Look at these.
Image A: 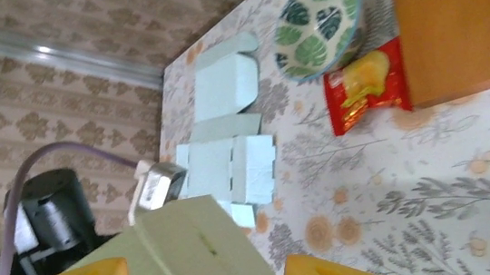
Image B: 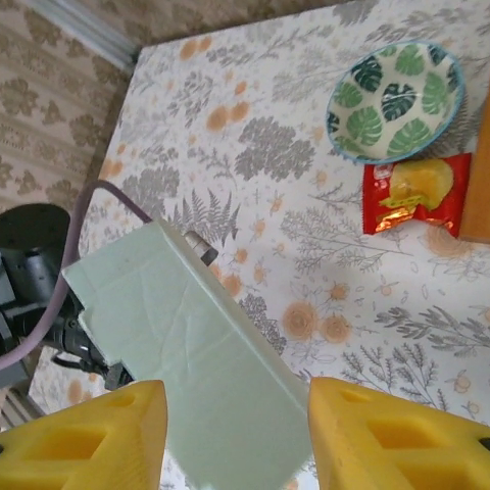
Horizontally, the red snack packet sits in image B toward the right.
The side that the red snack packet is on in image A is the right.
